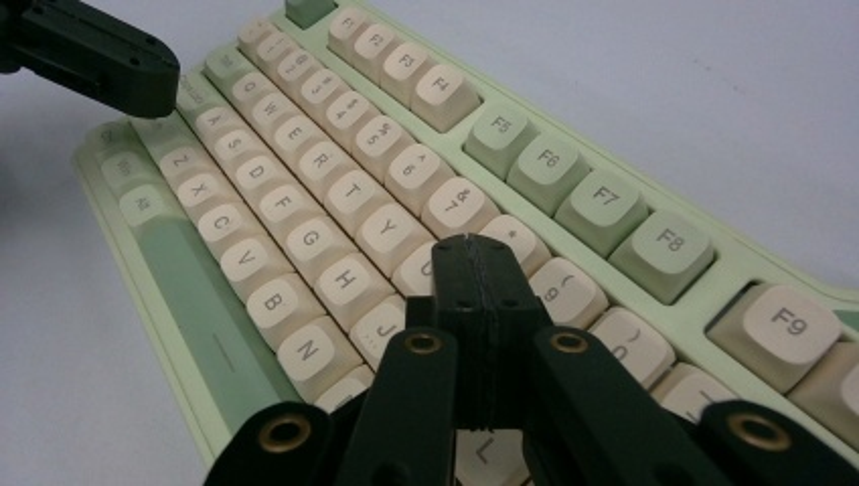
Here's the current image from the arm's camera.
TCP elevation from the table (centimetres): 3.5
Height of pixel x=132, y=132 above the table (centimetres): 2.5
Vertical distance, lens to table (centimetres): 13.5
